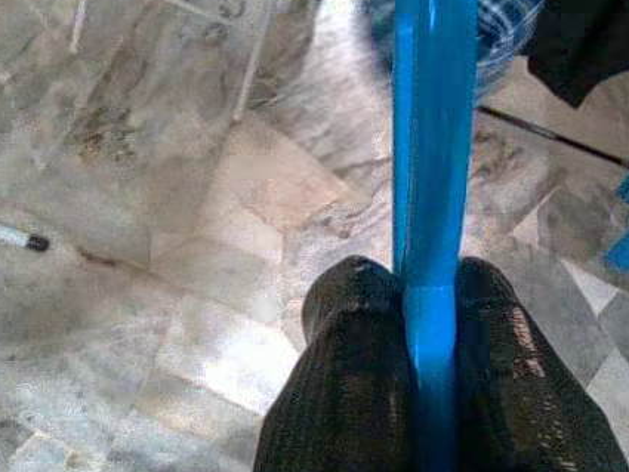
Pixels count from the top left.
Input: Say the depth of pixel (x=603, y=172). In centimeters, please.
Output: That's 128.5 cm.
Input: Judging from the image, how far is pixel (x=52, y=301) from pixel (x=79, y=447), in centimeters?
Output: 24.0 cm or so.
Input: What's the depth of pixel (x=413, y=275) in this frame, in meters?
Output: 0.071 m.
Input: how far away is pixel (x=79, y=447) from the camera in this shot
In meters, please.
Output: Approximately 0.824 m.
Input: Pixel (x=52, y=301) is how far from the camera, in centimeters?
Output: 95.2 cm, roughly.
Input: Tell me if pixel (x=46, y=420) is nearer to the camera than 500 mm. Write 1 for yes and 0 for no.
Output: 0
